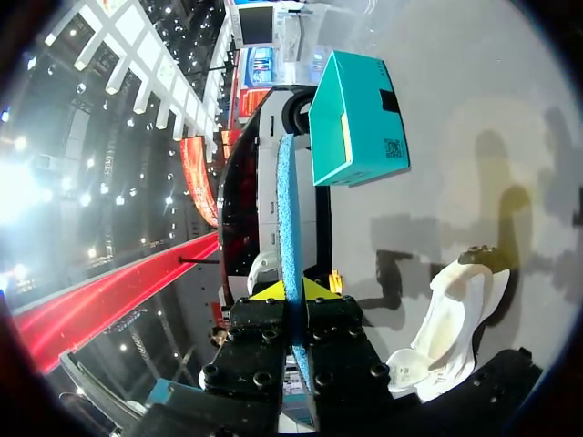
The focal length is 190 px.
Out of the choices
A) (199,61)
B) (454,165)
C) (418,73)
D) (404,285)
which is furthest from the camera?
(199,61)

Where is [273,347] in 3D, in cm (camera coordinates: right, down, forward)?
(-0.9, 5.7, 6.5)

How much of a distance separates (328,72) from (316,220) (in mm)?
2355

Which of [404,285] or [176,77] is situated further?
[176,77]

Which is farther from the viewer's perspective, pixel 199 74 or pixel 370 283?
pixel 199 74

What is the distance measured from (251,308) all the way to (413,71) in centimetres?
46.2

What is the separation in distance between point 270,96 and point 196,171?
5.211 m

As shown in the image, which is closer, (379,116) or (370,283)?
(379,116)

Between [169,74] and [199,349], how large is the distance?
11.417 meters

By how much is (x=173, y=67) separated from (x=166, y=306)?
9198 mm

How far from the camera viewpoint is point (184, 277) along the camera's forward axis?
20.578 ft

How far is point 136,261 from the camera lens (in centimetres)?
435.4

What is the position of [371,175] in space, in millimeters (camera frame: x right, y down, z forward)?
(199, -91, 477)

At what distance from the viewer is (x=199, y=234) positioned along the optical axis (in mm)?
7206

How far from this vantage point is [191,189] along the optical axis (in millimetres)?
6589

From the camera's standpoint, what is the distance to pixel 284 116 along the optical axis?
258.5 centimetres

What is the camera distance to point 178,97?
5.727 metres

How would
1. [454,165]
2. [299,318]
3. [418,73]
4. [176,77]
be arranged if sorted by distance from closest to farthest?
[299,318], [454,165], [418,73], [176,77]

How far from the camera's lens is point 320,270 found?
8.863 ft

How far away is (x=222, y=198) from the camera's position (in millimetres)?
2612

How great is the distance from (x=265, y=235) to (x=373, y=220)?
2196mm

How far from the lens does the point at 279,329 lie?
0.073m

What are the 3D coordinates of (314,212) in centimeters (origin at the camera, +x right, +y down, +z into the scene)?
(26.5, 3.7, 270.6)
